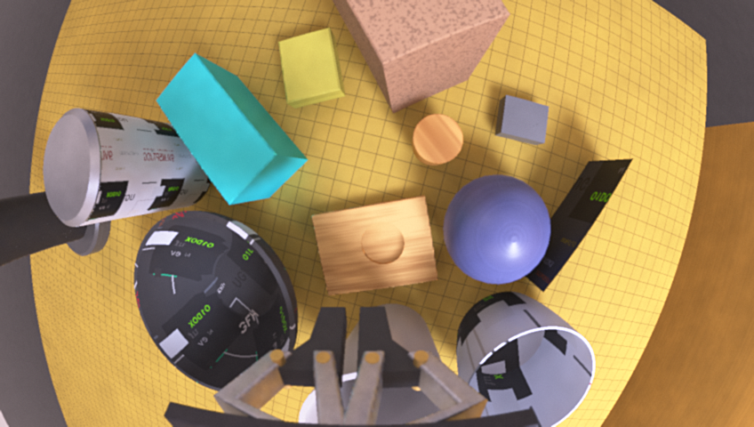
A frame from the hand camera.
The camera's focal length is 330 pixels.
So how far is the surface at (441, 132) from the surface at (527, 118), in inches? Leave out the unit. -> 2.7
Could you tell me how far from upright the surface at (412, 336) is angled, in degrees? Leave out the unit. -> 7
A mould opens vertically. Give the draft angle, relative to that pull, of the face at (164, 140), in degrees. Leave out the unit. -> 0
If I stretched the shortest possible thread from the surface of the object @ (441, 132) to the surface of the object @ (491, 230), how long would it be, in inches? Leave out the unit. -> 0.7
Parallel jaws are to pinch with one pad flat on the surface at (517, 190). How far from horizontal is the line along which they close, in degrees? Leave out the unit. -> 39
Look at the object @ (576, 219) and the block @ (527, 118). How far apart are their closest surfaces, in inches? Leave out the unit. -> 1.7
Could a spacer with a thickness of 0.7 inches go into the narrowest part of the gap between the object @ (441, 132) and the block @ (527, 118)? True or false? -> true
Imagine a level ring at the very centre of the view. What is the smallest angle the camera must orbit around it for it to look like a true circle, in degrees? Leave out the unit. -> 8
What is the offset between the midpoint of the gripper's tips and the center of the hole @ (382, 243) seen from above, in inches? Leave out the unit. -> 0.3
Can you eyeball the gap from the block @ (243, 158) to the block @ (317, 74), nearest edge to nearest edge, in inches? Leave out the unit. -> 0.7
